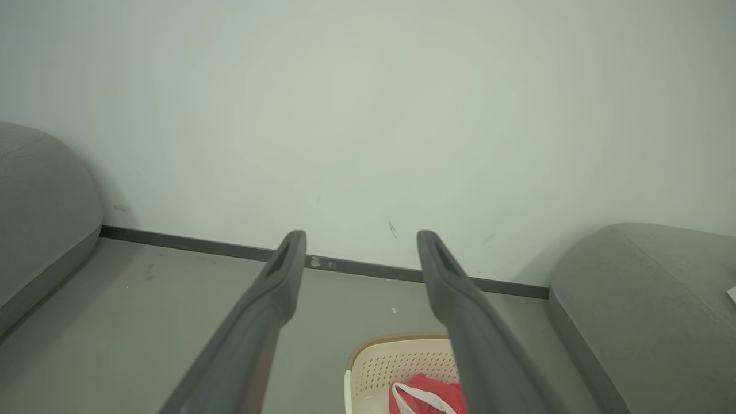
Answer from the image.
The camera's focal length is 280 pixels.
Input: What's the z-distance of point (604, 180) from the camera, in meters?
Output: Roughly 0.62 m.
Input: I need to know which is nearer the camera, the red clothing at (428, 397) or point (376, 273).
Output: The red clothing at (428, 397) is closer.
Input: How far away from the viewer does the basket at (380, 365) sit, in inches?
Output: It's 19 in away.
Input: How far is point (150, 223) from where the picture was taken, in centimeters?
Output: 74 cm from the camera.
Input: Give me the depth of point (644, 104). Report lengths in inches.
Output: About 21 in from the camera.
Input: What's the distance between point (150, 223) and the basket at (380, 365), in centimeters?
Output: roughly 69 cm
